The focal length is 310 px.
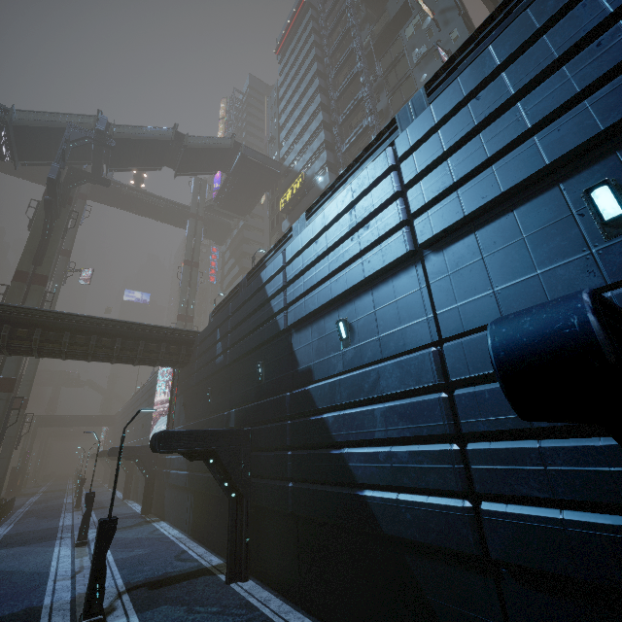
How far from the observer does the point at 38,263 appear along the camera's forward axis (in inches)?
1066

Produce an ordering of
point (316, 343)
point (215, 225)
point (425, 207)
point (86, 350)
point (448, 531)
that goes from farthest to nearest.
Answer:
point (215, 225) → point (86, 350) → point (316, 343) → point (425, 207) → point (448, 531)

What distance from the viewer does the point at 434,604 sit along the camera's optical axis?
226 inches

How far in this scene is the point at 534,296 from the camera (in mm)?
5328

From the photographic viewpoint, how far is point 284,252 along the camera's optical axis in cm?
1332

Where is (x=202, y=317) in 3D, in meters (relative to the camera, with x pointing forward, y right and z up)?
(77.00, -26.83, -1.56)

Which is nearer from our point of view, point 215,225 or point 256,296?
point 256,296

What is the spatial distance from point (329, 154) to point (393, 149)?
25.5m

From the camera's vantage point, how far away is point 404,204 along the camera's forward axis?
26.4 feet

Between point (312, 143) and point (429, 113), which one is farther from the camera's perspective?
point (312, 143)

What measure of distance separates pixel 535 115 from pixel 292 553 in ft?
40.9

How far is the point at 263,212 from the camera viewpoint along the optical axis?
2325 inches

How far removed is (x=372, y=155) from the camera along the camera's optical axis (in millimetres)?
10102

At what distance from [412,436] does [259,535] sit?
26.7 feet

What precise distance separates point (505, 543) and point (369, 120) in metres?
30.8

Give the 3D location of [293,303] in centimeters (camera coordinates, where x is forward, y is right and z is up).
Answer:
(1195, -69, 28)

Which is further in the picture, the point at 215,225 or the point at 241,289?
the point at 215,225

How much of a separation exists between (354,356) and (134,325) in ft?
57.2

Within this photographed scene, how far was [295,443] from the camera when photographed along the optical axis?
392 inches

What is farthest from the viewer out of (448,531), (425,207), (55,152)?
(55,152)

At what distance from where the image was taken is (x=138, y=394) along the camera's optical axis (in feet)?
150

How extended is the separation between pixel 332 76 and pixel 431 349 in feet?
132

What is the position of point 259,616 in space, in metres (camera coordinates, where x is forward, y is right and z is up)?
(8.41, -1.41, -8.27)
